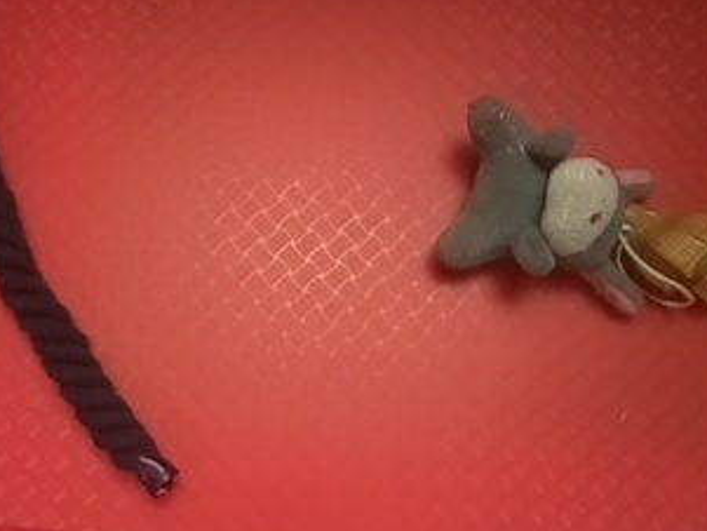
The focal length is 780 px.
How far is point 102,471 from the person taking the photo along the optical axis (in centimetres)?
27.4

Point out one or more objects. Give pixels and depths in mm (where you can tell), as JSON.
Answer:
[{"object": "grey toy", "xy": [536, 210], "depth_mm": 289}, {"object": "rope", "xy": [10, 252]}]

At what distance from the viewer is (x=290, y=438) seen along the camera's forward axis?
0.934ft

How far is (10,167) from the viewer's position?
0.975ft

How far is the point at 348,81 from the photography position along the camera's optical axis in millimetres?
320

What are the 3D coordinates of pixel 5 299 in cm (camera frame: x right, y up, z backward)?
(-13.2, -1.1, -28.3)

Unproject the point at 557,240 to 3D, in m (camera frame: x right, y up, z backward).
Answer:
(0.073, 0.009, -0.289)

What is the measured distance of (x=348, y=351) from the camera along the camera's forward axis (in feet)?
0.967

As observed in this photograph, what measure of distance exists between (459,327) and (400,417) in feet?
0.134

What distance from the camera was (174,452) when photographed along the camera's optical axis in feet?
0.915

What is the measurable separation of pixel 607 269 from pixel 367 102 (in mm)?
111

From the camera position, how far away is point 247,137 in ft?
1.018

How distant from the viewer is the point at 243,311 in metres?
0.294

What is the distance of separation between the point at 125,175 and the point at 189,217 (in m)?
0.030

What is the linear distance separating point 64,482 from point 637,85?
274mm
